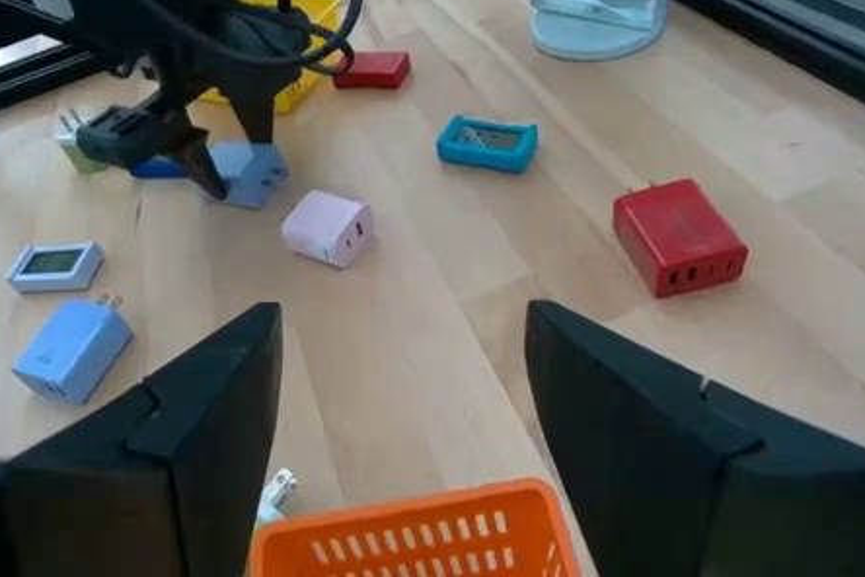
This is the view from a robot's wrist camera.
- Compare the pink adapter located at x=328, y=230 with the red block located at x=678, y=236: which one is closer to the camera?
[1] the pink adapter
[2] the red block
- 2
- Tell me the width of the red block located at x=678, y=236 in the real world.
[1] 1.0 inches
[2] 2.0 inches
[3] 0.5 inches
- 2
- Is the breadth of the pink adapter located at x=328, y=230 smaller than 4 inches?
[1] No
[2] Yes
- 2
